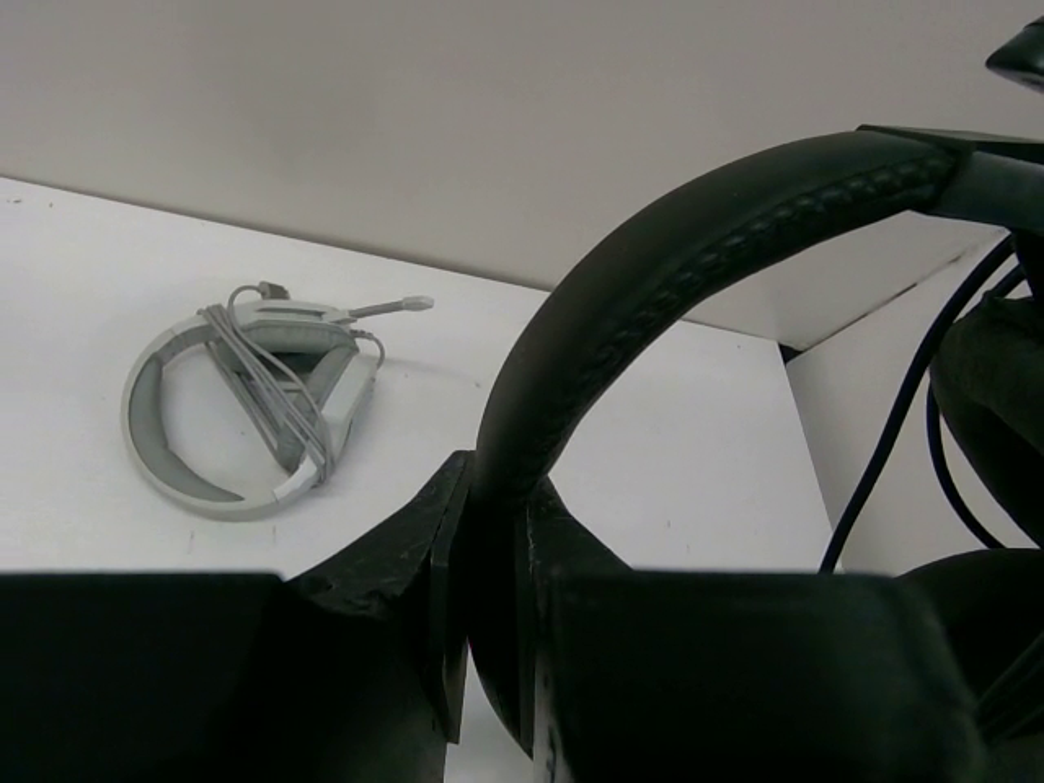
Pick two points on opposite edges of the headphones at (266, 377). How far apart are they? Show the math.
Physical size ≈ 16.5 cm
Edges: (177, 324), (349, 428)
Size in the image = √((349 - 177)² + (428 - 324)²) = 201 px
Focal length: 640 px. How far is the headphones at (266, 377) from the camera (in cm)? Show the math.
Distance = focal length · physical size / size in the image = 640 · 16.5 / 201 = 52.5 cm
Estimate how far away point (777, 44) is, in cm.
50.7
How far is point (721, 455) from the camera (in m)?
0.84
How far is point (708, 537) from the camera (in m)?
0.78
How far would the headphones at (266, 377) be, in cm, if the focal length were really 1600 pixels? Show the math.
Distance = focal length · physical size / size in the image = 1600 · 16.5 / 201 = 131.3 cm
